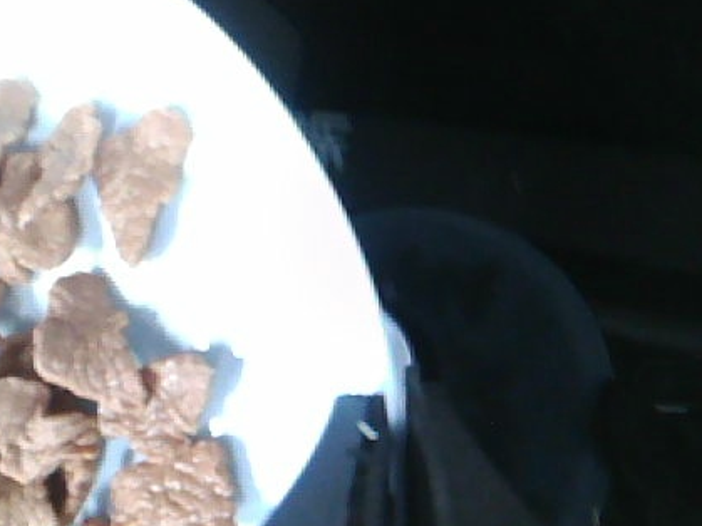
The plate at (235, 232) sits one hundred thirty-three millimetres from the camera.
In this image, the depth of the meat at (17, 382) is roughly one hundred forty-six millimetres.
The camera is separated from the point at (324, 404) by one hundred twenty-nine millimetres.
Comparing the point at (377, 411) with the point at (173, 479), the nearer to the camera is the point at (377, 411).
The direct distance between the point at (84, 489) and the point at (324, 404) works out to forty-eight millimetres.
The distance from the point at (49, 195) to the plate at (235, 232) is thirty-six millimetres.
